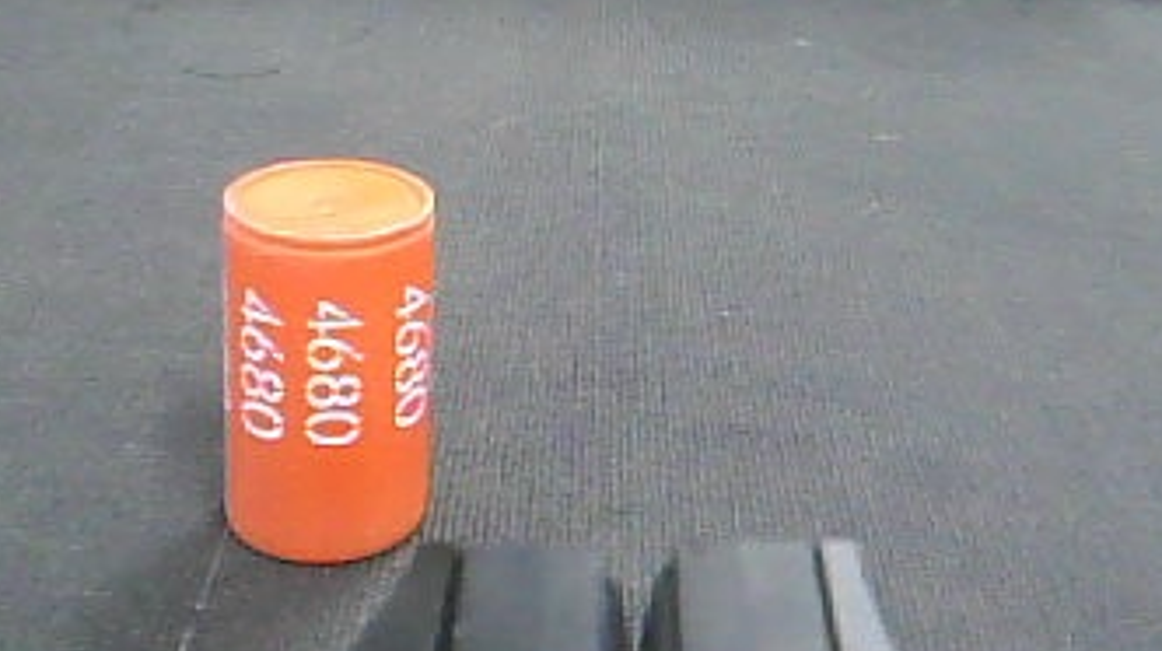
Quick check: width of the orange container? Roughly is fine.

Around 4 centimetres.

How long is the orange container in reality? Roughly is fine.

Around 9 centimetres.

